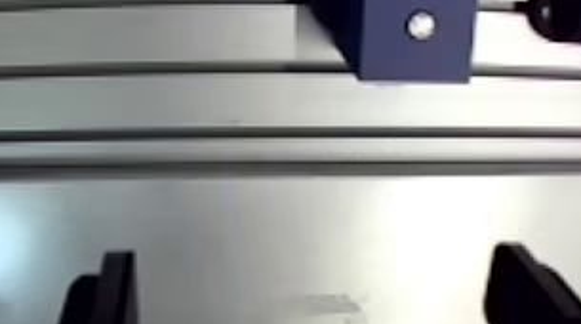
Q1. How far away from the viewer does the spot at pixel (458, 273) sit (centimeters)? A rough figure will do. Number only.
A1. 60

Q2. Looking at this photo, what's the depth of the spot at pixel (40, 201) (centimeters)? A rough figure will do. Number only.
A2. 52

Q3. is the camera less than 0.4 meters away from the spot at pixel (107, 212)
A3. no

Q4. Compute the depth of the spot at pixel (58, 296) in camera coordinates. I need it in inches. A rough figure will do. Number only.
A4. 22

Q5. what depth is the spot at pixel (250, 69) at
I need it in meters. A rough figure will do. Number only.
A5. 0.52

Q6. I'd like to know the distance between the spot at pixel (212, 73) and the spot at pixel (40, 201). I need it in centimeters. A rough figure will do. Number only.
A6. 16

